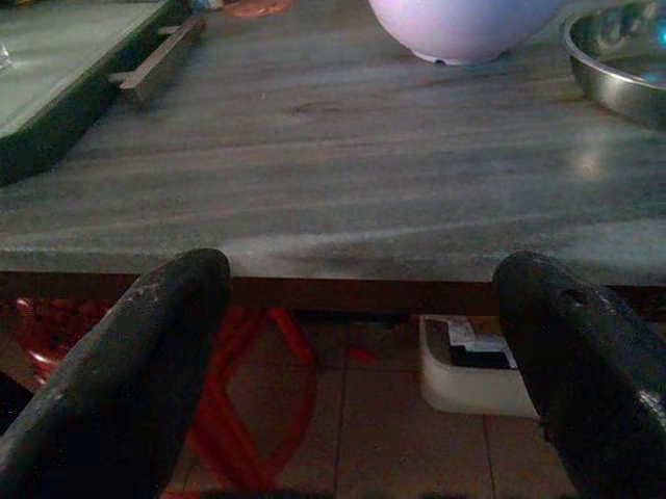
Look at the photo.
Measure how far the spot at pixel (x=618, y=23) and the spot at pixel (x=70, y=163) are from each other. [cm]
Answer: 31.9 centimeters
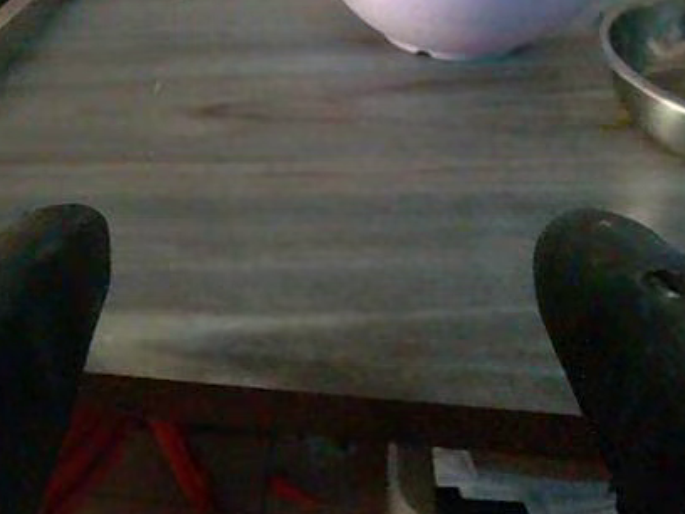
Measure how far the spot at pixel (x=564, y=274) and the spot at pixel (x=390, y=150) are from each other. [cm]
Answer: 15.2 centimeters
